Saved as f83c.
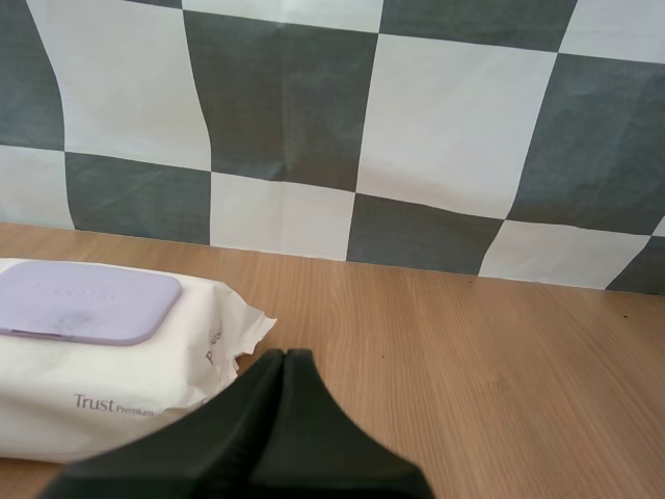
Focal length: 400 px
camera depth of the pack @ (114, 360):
207 millimetres
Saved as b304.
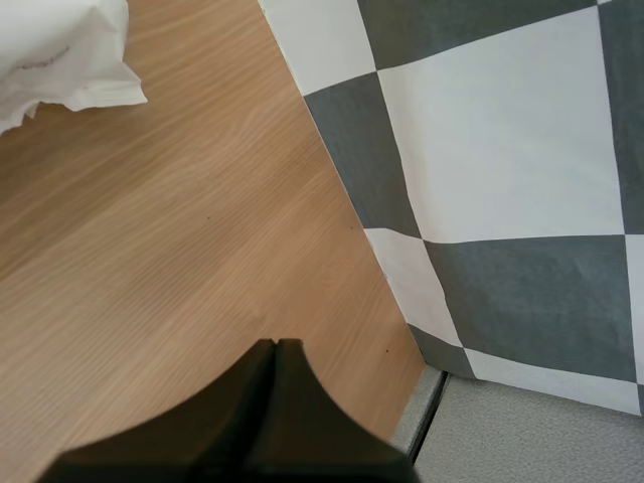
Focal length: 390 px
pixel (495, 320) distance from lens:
385 millimetres
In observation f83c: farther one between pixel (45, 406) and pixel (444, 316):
pixel (444, 316)
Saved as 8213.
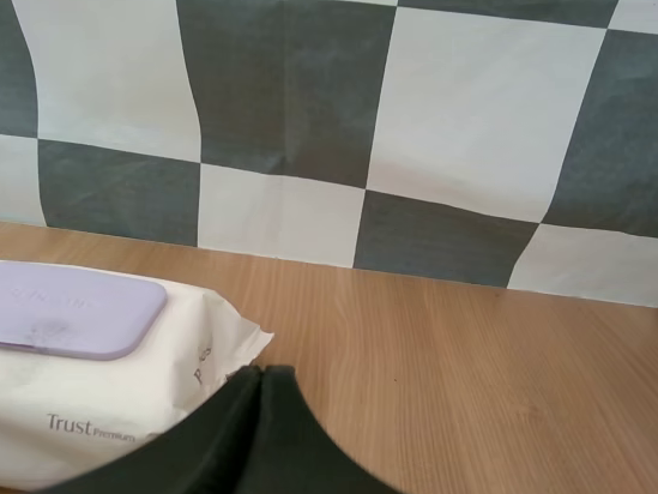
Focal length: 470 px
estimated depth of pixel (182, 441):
71 millimetres
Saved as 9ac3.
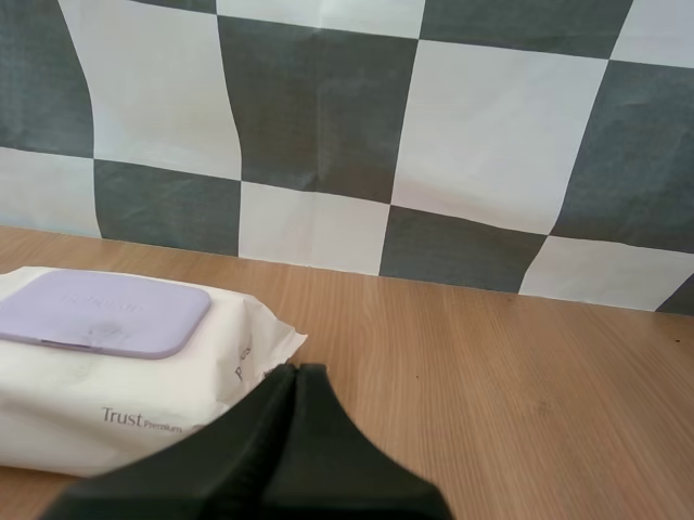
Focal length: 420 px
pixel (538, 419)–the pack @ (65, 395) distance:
303 millimetres
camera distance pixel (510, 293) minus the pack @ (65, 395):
265 millimetres
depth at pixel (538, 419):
310 millimetres
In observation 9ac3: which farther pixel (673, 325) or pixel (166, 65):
pixel (673, 325)
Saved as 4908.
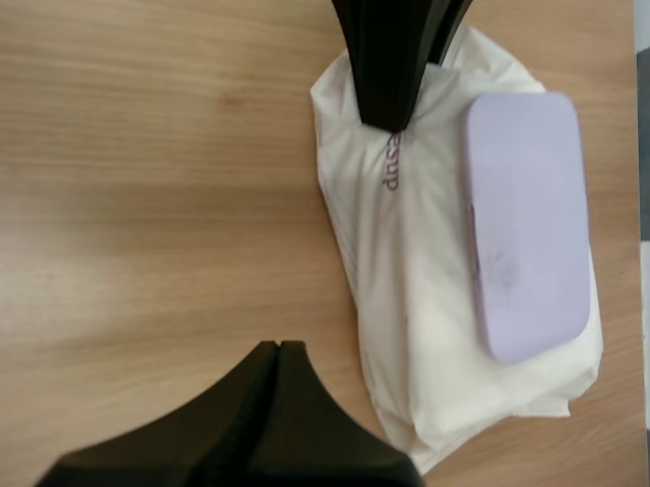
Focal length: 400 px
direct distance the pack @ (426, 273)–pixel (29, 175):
176 millimetres
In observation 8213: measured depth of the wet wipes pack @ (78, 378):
207 millimetres
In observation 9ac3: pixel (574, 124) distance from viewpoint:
360 millimetres
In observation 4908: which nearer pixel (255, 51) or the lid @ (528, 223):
the lid @ (528, 223)
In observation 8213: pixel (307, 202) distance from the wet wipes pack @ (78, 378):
269 millimetres
